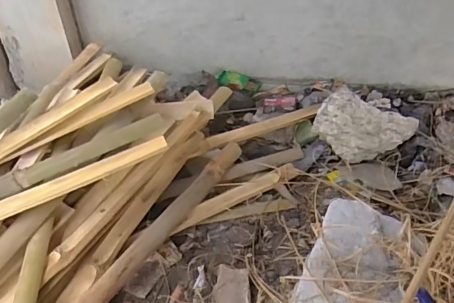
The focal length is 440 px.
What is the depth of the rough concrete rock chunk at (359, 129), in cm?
108.6
